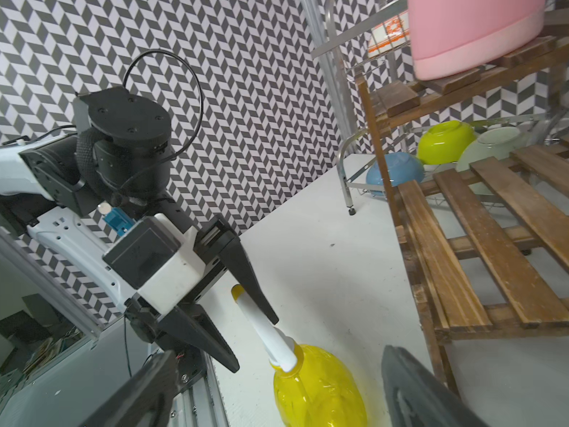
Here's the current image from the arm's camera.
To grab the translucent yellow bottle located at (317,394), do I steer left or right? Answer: Right, I think.
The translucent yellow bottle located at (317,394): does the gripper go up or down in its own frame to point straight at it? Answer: The gripper should go down.
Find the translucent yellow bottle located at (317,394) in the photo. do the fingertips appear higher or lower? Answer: The fingertips are higher in the photo.
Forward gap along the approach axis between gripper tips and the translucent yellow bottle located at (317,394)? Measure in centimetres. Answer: Looks like 7.5 cm.
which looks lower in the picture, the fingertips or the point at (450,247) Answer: In the picture, the fingertips appear lower than the point at (450,247).
